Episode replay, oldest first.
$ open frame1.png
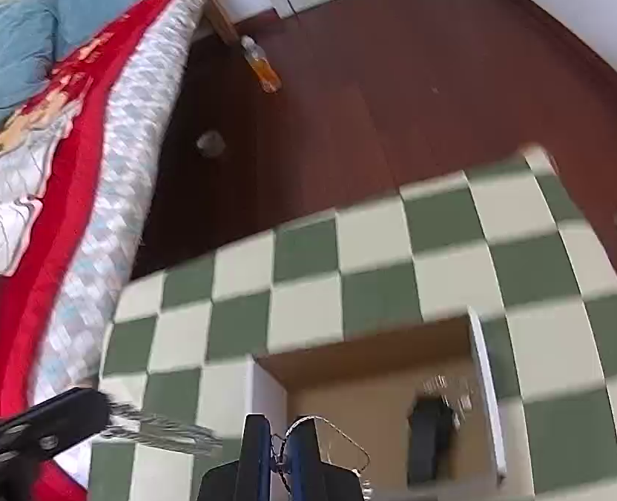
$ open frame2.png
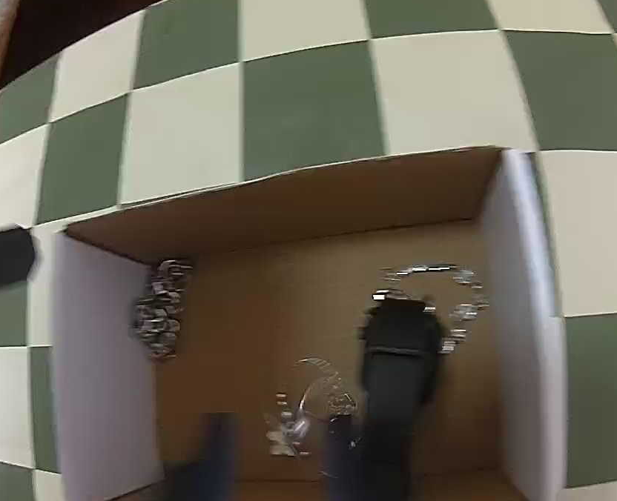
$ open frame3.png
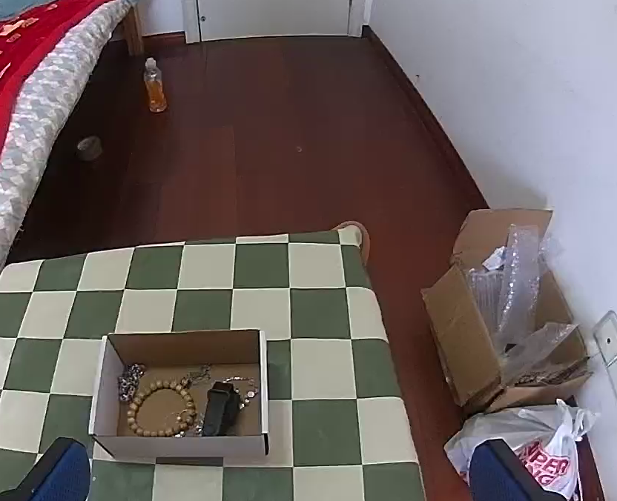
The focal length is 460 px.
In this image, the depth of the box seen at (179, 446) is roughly 406 millimetres.
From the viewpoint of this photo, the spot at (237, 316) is 562 millimetres away.
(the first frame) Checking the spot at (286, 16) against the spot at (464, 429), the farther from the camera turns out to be the spot at (286, 16).
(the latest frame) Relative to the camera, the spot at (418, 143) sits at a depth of 1622 millimetres.
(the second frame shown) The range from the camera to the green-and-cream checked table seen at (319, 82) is 234 millimetres.
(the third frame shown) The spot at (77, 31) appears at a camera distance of 1213 millimetres.
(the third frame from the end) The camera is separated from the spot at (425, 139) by 1182 millimetres.
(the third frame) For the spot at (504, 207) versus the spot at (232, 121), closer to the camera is the spot at (504, 207).
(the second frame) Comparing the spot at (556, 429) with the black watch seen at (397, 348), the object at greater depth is the black watch seen at (397, 348).
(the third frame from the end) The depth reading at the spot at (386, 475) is 319 millimetres.
